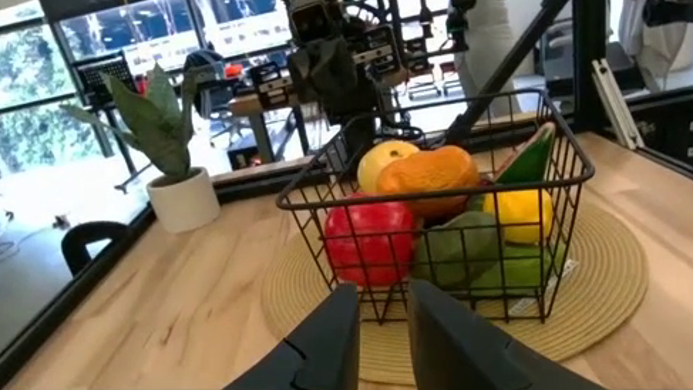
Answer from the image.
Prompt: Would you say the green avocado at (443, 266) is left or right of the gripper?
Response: right

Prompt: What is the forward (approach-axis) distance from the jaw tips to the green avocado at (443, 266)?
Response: 22.5 cm

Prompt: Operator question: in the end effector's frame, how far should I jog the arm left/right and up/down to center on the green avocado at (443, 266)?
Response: 6.9 cm right, 9.8 cm down

